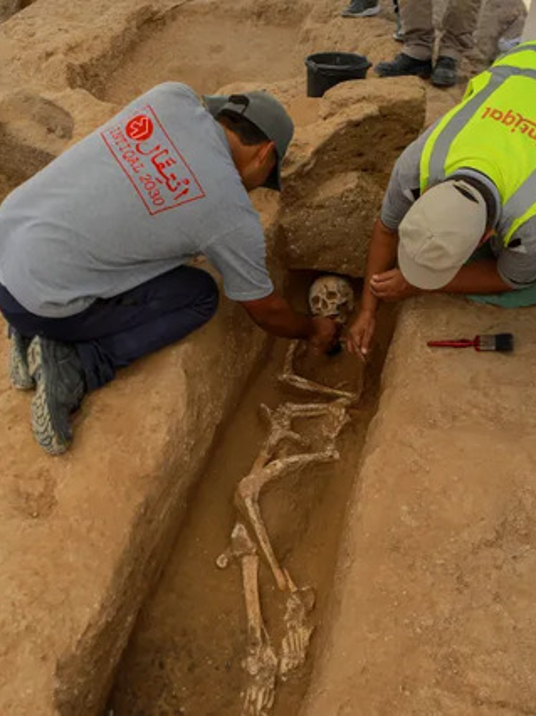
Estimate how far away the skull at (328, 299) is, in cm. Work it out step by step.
Edge pixels: (337, 275), (337, 322)
Physical span ≈ 23.9 cm
Apparent span = 322 − 275 = 47 px
Focal length ≈ 670 px
Depth = focal length × physical span ÷ apparent span = 670 × 23.9 ÷ 47 = 340.7 cm
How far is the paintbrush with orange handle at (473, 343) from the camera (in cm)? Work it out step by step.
Edge pixels: (426, 343), (513, 343)
Physical span ≈ 35.1 cm
Apparent span = 513 − 426 = 87 px
Depth = focal length × physical span ÷ apparent span = 670 × 35.1 ÷ 87 = 270.3 cm
